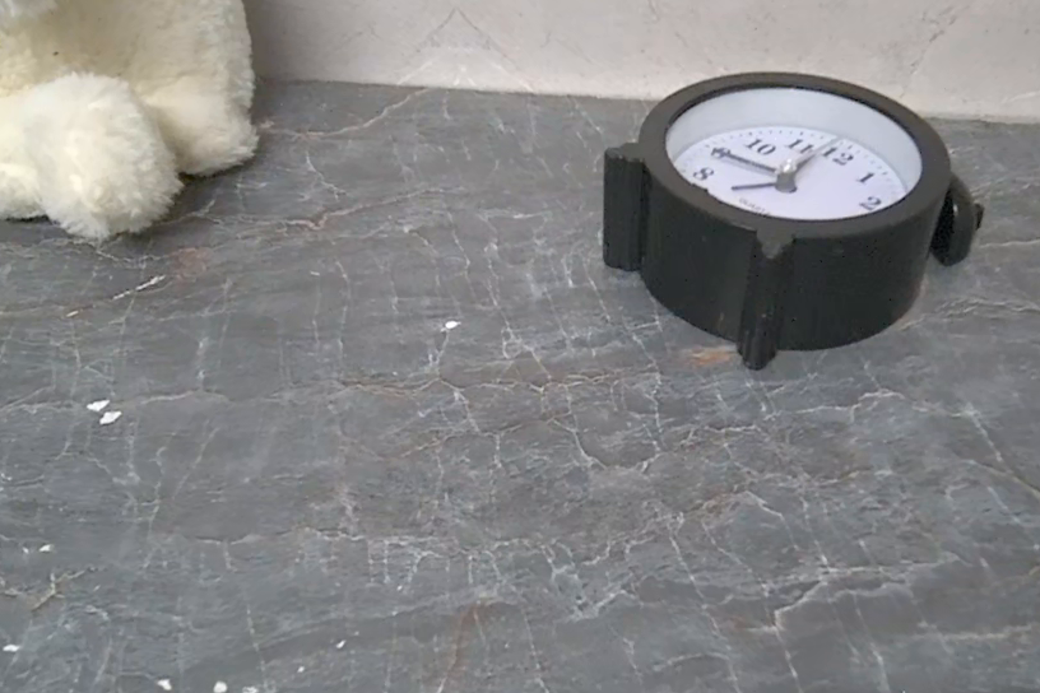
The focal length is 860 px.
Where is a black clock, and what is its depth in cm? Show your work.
Pixel: (787, 199)
Edges: (673, 94), (891, 324)
Size in the image = sqrt((891 - 673)**2 + (324 - 94)**2) = 317 px
Real size ~ 10.8 cm
Distance from the camera = focal length * real size / size in the image = 860 * 10.8 / 317 = 29.3 cm
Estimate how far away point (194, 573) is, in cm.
22.4
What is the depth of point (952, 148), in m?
0.368
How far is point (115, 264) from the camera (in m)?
0.309
